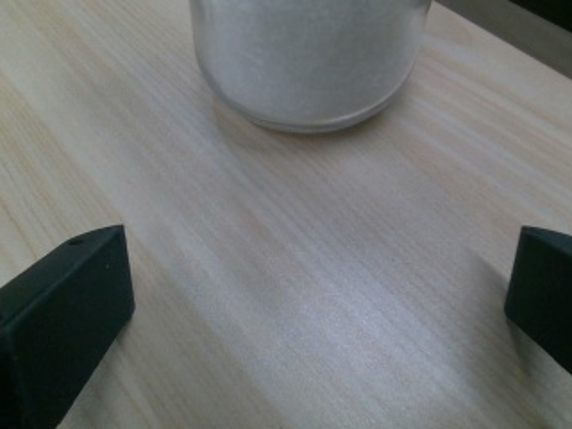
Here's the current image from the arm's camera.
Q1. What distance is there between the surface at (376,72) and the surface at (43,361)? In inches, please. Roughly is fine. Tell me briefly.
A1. It's about 5 in.

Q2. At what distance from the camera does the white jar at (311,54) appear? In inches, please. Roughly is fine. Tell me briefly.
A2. Roughly 5 in from the viewpoint.

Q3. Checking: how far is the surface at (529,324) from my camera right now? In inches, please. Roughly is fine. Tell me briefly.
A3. It's 4 in away.

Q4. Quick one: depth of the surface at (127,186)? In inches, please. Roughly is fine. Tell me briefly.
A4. 6 in.

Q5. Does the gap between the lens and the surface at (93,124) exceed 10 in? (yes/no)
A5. no

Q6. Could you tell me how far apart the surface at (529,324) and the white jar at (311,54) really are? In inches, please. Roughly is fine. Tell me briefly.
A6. 4 in or so.

